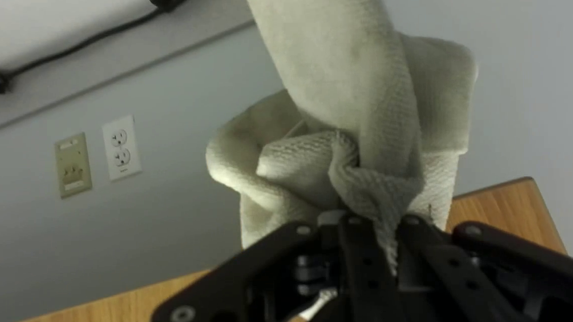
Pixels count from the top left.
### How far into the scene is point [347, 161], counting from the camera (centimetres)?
approximately 14.2 cm

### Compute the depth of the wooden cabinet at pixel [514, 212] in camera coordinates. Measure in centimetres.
approximately 19.5 cm

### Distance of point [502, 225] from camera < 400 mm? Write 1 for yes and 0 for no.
1

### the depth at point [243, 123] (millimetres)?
approximately 176 mm

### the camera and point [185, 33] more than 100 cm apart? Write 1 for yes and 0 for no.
0

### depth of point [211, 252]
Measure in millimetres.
approximately 639 mm

